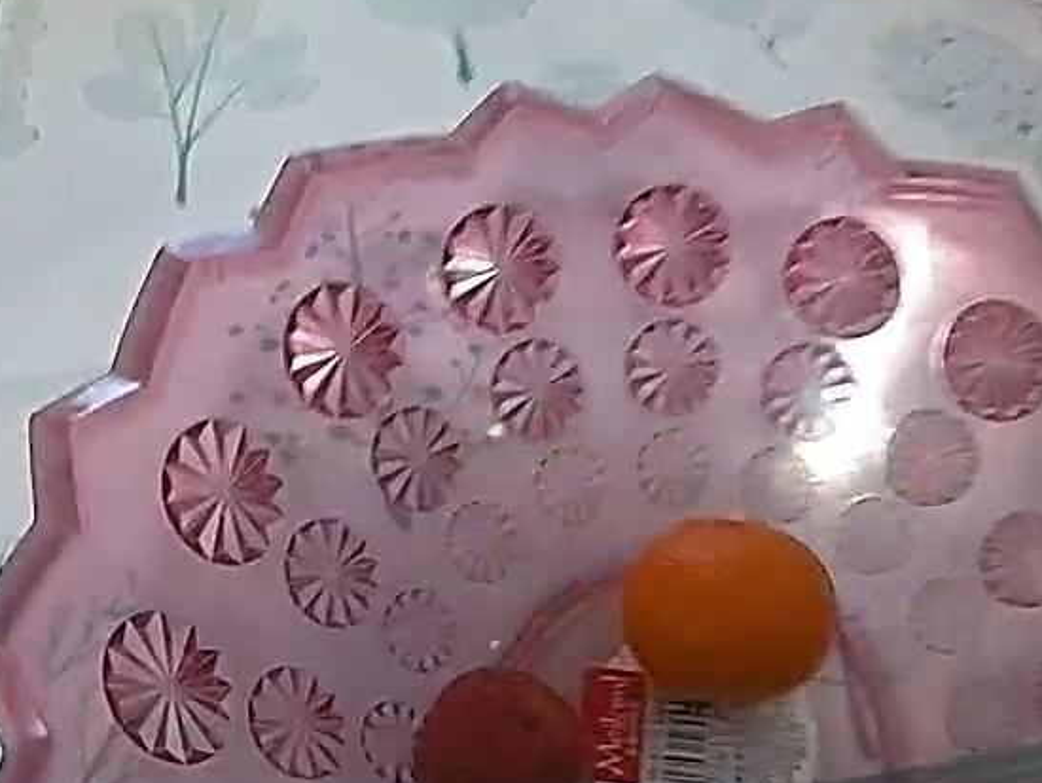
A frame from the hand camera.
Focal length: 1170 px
Input: Would shifting the dark red fruit seen at column 497, row 753 to the left, in the camera's view, reduce its clearance from the small orange seen at column 730, row 607?
Options: yes | no
Output: no
Input: To start with the rightmost of the two items in the image, which should the arm pick up, the dark red fruit seen at column 497, row 753 or the small orange seen at column 730, row 607?
Options: the dark red fruit | the small orange
Output: the small orange
Input: A horizontal line sweeps up the photo from the bottom edge. Which of the small orange seen at column 730, row 607 or the dark red fruit seen at column 497, row 753 does it touch first?
Options: the dark red fruit | the small orange
Output: the dark red fruit
